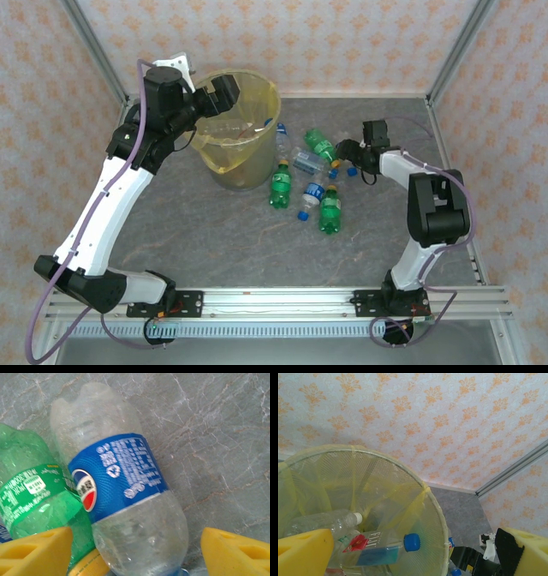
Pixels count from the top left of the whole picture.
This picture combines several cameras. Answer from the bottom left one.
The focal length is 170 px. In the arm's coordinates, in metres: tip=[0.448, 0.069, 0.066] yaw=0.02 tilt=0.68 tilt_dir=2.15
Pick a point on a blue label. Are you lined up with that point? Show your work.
Blue label: at (122, 487)
Spot straight below the gripper: (137, 535)
Offset right in the picture: about -0.002 m
Offset up in the picture: about 0.027 m
Picture right, in the arm's axes = (cos(yaw), sin(yaw)) = (cos(0.02), sin(0.02)) = (1.000, 0.020)
Picture up, in the arm's axes = (-sin(yaw), cos(yaw)) = (-0.020, 1.000)
Move = offset right * picture right + offset up * picture up = -0.002 * (1.000, 0.020) + 0.027 * (-0.020, 1.000) = (-0.003, 0.027) m
Goal = tip + move = (0.448, 0.069) + (-0.003, 0.027) = (0.445, 0.096) m
Length of the move = sqrt((-0.003)^2 + 0.027^2) = 0.027 m
Lined up (within 0.02 m)? 0.027 >= 0.02, so no
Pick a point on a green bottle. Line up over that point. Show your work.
Green bottle: at (37, 496)
Spot straight below the gripper: (137, 535)
Offset right in the picture: about -0.068 m
Offset up in the picture: about 0.022 m
Picture right, in the arm's axes = (cos(yaw), sin(yaw)) = (cos(0.02), sin(0.02)) = (1.000, 0.020)
Picture up, in the arm's axes = (-sin(yaw), cos(yaw)) = (-0.020, 1.000)
Move = offset right * picture right + offset up * picture up = -0.068 * (1.000, 0.020) + 0.022 * (-0.020, 1.000) = (-0.068, 0.021) m
Goal = tip + move = (0.448, 0.069) + (-0.068, 0.021) = (0.380, 0.090) m
Length of the move = sqrt((-0.068)^2 + 0.021^2) = 0.071 m
Lined up to begin with (within 0.02 m)? 0.071 >= 0.02, so no
